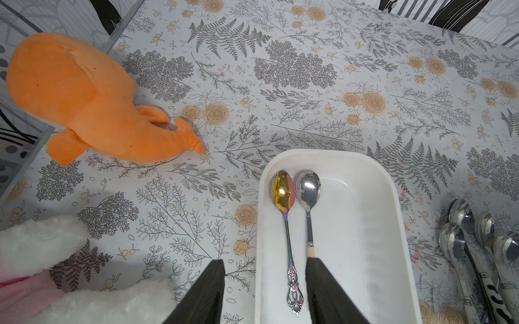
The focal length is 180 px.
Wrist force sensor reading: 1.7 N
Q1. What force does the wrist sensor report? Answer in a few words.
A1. 1.7 N

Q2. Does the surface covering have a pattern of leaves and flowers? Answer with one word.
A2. Yes

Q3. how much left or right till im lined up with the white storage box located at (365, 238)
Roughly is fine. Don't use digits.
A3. Right by fourteen centimetres.

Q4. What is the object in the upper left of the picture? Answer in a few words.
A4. An orange plush toy

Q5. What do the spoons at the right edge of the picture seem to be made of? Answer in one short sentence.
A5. They seem to be made mostly of shiny metal.

